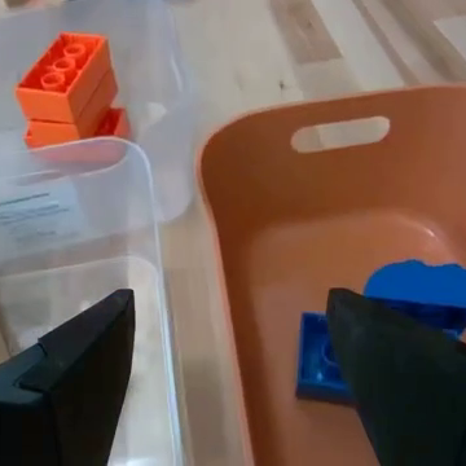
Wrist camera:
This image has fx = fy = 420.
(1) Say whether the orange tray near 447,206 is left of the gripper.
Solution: No.
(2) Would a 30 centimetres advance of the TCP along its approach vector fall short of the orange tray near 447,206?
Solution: No.
